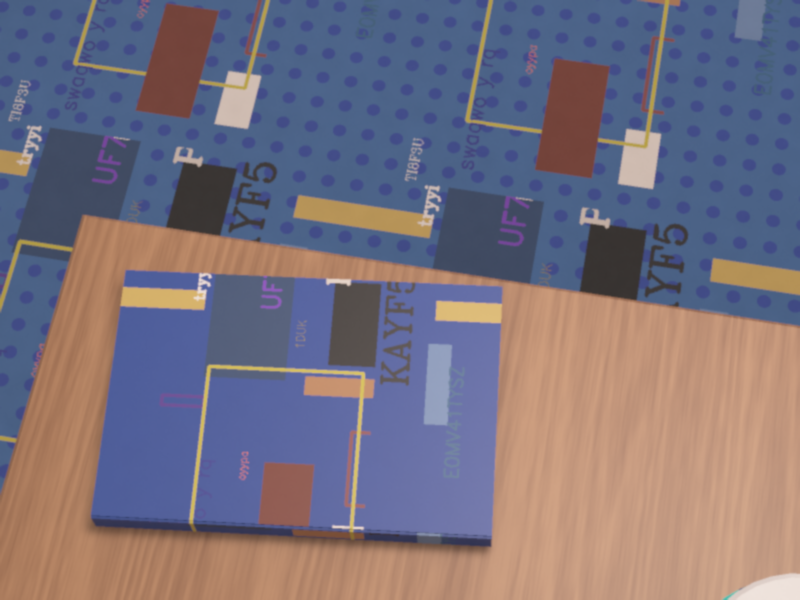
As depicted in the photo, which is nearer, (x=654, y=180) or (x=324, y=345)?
(x=324, y=345)

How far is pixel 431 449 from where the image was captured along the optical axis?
75.4 centimetres

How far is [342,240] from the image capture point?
153.9 centimetres

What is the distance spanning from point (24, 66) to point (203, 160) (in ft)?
0.652

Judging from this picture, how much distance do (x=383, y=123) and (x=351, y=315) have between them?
0.823 m

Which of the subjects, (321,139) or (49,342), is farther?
(321,139)

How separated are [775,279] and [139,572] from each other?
2.911 feet

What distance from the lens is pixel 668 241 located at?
152.9cm

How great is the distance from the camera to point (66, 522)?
0.758 meters

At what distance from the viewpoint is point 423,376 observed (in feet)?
2.521

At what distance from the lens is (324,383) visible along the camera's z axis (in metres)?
0.768

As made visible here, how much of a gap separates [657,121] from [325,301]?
853 mm

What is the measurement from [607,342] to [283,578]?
0.583 feet

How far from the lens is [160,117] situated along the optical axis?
1.598m

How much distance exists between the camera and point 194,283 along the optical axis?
79.1cm

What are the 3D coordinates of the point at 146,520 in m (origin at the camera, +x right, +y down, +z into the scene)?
(-0.107, 0.093, 0.746)

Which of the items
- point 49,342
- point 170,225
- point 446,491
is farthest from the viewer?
point 170,225

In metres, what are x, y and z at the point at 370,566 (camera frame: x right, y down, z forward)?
(-0.013, 0.113, 0.746)

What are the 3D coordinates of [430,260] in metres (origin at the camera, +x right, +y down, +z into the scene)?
(0.026, -0.034, 1.529)

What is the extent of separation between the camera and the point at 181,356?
30.55 inches

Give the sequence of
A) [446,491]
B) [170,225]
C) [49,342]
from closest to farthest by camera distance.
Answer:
[446,491], [49,342], [170,225]

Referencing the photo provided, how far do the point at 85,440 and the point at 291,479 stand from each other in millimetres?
96
